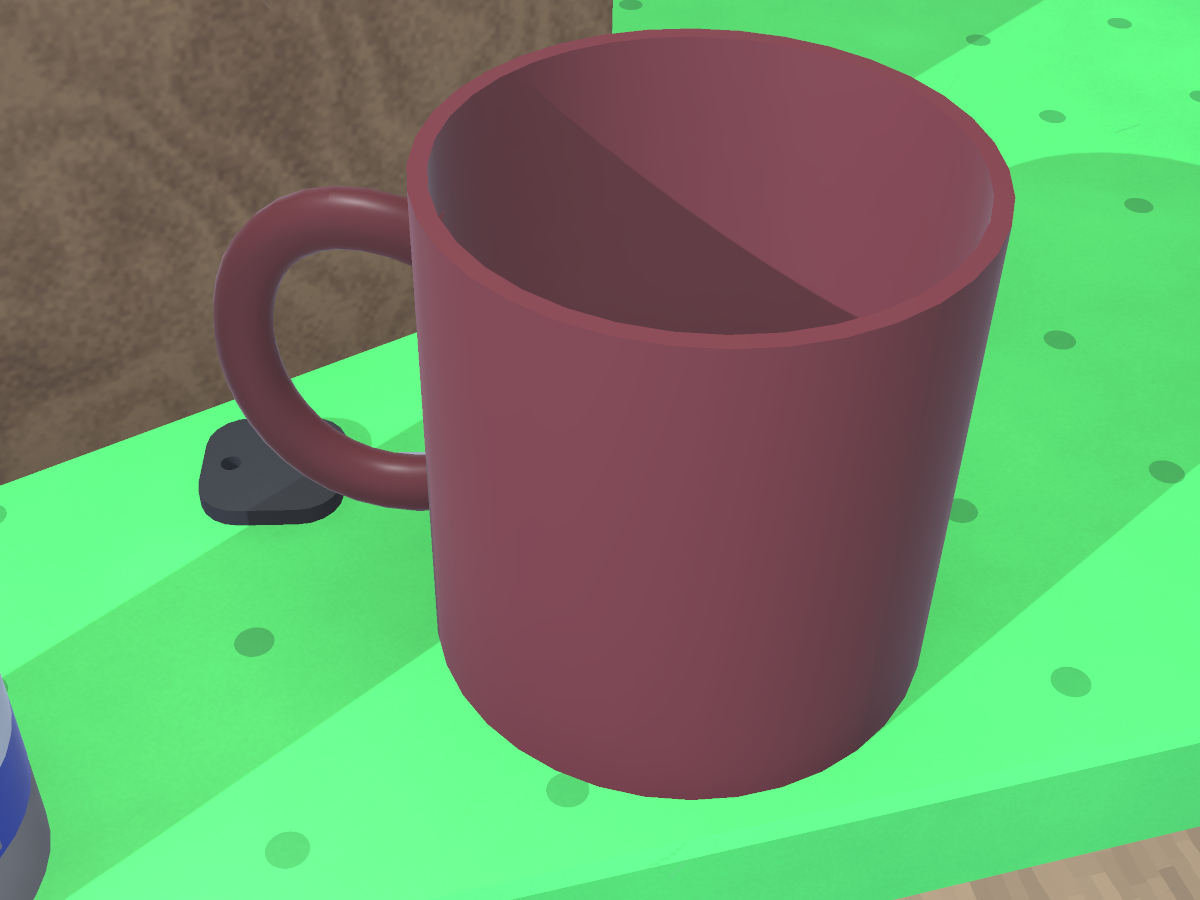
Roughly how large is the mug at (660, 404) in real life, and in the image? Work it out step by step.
True size ≈ 12.1 cm
Endpoints: (213, 309), (959, 469)
Size in the image = √((959 − 213)² + (469 − 309)²) = 763 px
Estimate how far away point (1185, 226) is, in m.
0.396
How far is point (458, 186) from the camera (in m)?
0.257
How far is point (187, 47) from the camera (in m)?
0.289
